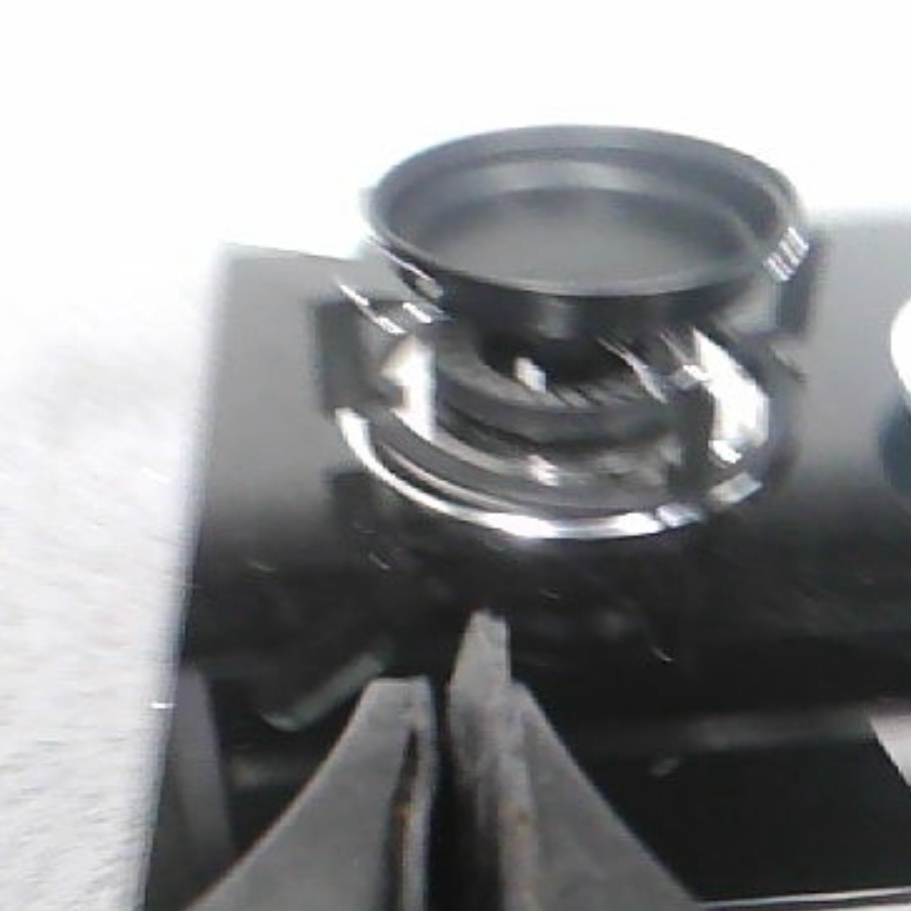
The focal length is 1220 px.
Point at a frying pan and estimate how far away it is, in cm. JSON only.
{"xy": [566, 231], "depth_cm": 48.4}
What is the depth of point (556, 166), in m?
0.52
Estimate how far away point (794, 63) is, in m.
0.71
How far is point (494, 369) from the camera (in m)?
0.47
